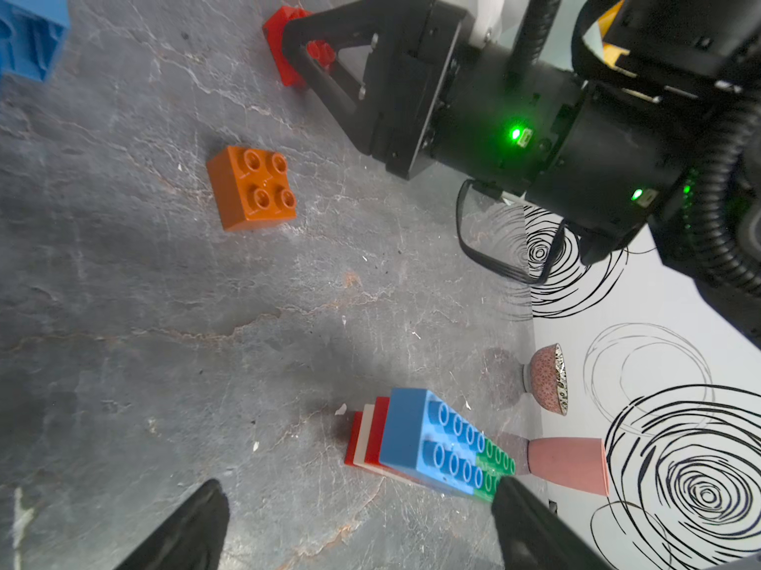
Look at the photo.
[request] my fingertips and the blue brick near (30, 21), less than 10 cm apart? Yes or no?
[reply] No.
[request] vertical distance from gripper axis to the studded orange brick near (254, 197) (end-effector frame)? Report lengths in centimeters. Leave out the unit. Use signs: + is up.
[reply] 6
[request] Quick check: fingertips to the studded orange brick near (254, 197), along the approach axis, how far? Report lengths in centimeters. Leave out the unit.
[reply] 9
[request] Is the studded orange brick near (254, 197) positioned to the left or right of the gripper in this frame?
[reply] left
